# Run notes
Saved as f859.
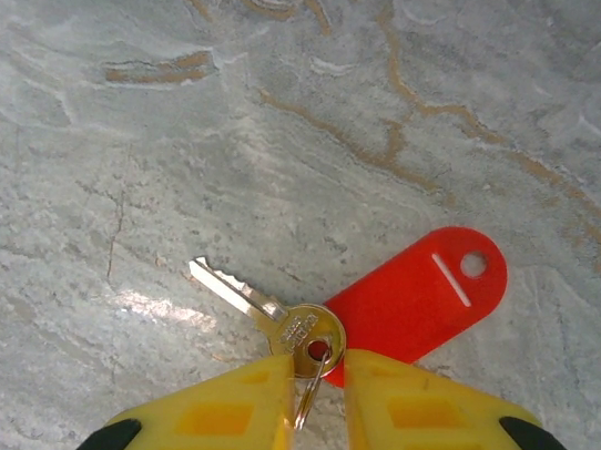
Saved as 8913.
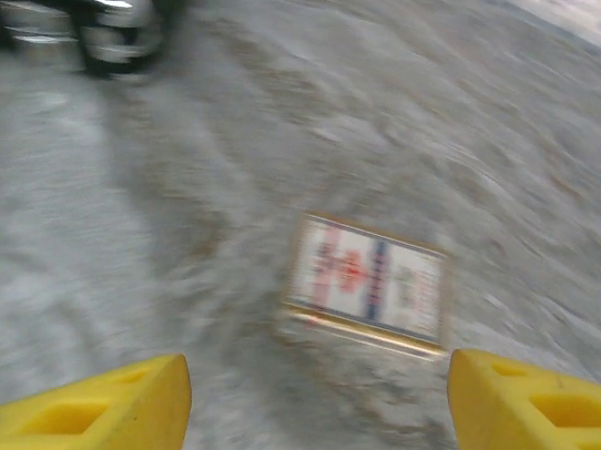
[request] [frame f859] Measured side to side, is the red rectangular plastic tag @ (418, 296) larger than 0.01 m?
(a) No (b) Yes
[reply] (b) Yes
